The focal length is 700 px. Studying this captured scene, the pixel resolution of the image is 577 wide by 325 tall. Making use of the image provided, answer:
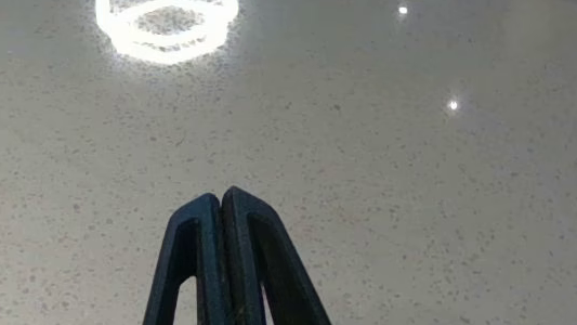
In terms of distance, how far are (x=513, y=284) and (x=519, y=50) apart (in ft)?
0.776

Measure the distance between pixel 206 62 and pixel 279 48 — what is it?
6.1 cm

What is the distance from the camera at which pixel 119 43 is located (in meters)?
0.558

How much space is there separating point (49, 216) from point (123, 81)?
0.474 feet

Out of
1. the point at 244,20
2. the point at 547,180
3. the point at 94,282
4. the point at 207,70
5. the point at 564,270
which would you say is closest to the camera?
the point at 94,282

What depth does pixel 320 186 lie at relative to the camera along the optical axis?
0.453 metres

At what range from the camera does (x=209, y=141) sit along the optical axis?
0.477m

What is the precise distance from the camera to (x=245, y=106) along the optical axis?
1.668 ft

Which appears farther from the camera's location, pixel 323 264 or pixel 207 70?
pixel 207 70

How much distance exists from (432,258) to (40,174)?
0.252m

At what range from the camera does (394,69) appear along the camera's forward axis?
55.2 cm

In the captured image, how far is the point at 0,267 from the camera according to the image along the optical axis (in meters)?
0.381

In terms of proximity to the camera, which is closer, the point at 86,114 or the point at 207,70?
the point at 86,114

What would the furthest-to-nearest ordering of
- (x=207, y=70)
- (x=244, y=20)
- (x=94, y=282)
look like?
(x=244, y=20), (x=207, y=70), (x=94, y=282)

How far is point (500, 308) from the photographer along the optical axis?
394 mm

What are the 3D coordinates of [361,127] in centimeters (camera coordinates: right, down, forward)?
(4.7, -2.3, 50.0)

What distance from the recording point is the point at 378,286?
0.397 m

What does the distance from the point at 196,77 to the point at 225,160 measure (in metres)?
0.097

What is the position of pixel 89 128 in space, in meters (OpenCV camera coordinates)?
(-0.142, -0.025, 0.478)

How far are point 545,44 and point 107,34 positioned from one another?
345 millimetres

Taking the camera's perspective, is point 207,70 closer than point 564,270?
No

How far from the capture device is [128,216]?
1.378 ft

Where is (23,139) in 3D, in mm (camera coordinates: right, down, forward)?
(-187, -17, 465)
